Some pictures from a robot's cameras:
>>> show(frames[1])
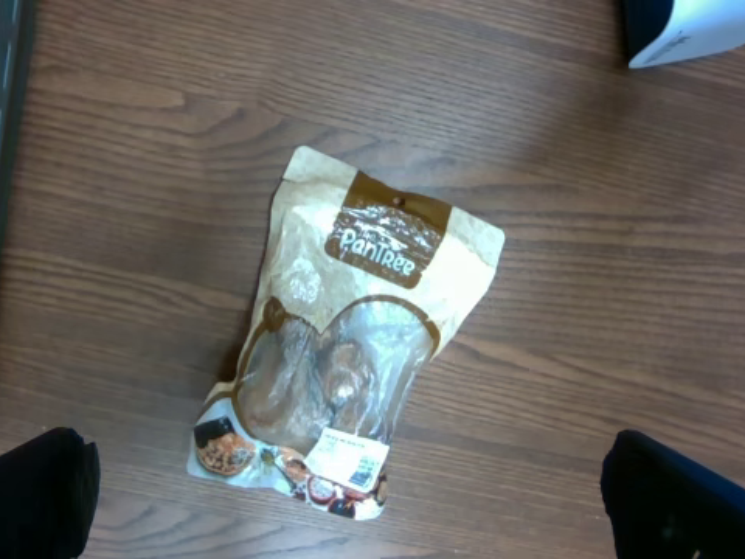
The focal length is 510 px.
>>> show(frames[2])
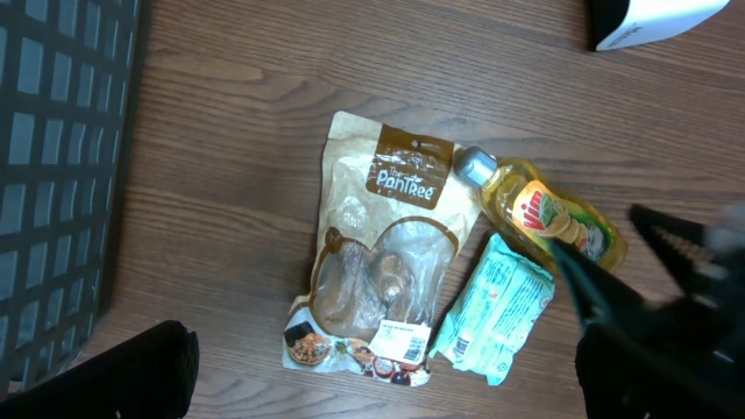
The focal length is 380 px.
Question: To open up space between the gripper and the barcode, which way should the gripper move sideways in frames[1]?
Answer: left

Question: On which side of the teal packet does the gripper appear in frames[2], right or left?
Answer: left

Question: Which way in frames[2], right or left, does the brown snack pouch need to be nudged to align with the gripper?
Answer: left

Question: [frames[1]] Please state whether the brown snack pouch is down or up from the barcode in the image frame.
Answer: up

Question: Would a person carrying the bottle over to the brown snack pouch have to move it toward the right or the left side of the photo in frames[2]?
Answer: left

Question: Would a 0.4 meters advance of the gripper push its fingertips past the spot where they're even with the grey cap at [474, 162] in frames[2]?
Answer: Yes

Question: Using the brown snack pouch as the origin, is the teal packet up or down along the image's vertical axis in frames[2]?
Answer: down

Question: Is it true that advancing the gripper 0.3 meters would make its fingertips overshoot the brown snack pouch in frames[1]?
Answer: Yes

